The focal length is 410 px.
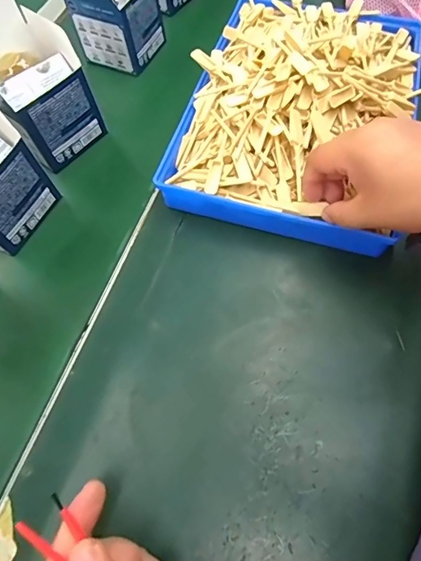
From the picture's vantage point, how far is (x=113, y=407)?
358 millimetres

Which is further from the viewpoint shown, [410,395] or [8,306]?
[8,306]

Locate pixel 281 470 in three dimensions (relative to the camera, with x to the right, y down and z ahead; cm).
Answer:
(5.4, 14.0, 32.6)

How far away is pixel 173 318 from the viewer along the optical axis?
1.252 feet

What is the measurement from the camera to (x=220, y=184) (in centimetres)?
38.9

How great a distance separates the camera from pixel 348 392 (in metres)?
0.338

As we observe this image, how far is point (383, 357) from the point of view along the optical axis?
0.347 metres

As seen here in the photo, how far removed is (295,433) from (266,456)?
2.8 centimetres

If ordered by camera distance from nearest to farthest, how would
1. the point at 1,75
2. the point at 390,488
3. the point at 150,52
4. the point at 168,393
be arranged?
the point at 390,488
the point at 168,393
the point at 1,75
the point at 150,52

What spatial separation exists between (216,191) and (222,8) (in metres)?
0.482

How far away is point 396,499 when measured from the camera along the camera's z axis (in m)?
0.306

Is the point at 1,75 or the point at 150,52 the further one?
the point at 150,52

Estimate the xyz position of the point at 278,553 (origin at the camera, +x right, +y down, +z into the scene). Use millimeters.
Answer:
(47, 185, 306)

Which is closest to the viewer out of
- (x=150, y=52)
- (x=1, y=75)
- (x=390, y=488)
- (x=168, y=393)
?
(x=390, y=488)

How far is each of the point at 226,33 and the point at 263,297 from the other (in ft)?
1.044

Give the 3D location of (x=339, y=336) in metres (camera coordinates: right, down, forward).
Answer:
(0.110, 0.047, 0.356)

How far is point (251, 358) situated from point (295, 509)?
111mm

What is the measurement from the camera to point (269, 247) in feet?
1.303

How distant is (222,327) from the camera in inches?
14.88

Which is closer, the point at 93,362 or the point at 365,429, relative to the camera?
the point at 365,429

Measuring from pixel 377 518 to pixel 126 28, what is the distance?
531 mm

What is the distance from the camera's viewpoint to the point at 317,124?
36.9 cm

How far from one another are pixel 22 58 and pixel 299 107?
0.935ft
